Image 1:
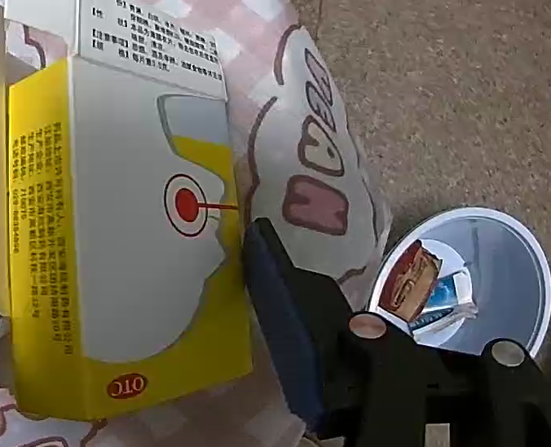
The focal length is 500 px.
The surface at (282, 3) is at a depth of sixteen centimetres.
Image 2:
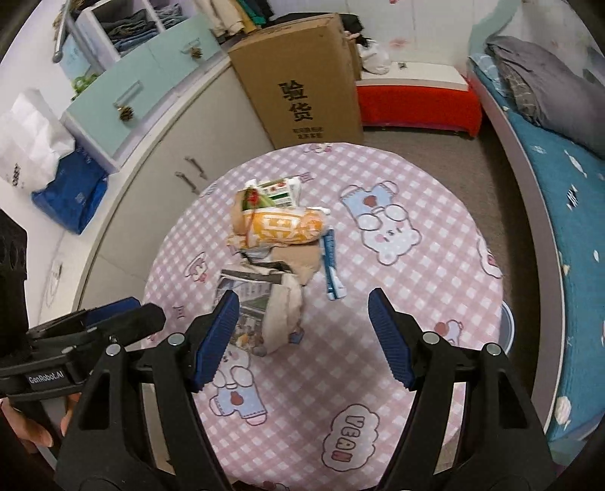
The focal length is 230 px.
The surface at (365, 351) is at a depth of twenty-three centimetres.
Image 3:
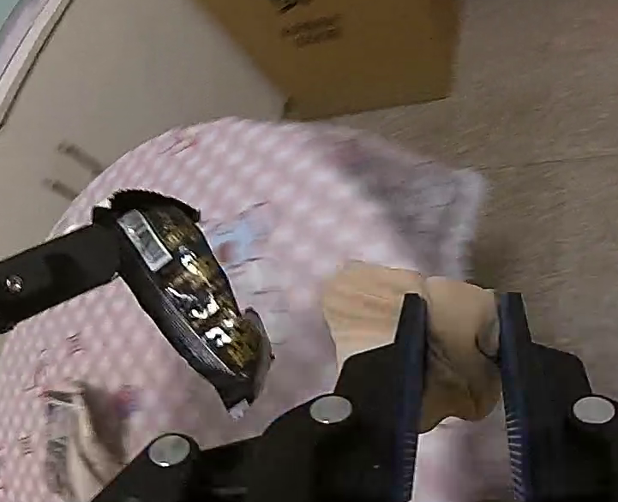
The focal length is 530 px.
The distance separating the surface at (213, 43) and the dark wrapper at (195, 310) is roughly one hundred sixteen centimetres.
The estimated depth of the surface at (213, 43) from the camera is one hundred twenty-one centimetres.
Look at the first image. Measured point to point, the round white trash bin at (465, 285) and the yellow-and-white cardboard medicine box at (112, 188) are eighty-two centimetres apart.
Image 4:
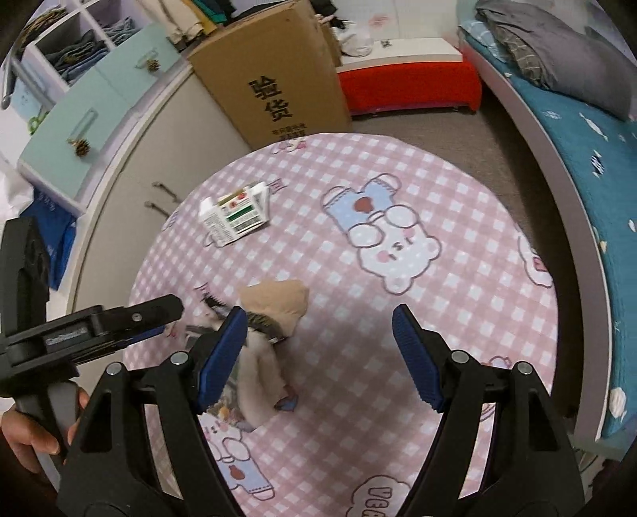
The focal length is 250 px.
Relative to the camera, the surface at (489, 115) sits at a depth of one hundred six centimetres.
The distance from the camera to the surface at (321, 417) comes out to eighteen centimetres.
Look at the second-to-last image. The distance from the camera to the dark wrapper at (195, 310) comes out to eighteen centimetres.
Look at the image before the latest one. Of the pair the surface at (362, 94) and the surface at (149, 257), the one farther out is the surface at (362, 94).
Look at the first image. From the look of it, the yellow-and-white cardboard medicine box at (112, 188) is nine centimetres from the camera.
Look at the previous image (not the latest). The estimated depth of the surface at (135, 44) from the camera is one hundred one centimetres.
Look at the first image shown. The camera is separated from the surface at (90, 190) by nine centimetres.
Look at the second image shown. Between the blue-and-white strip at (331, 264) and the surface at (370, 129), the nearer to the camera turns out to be the blue-and-white strip at (331, 264).
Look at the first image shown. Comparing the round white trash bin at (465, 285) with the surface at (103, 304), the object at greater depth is the round white trash bin at (465, 285).
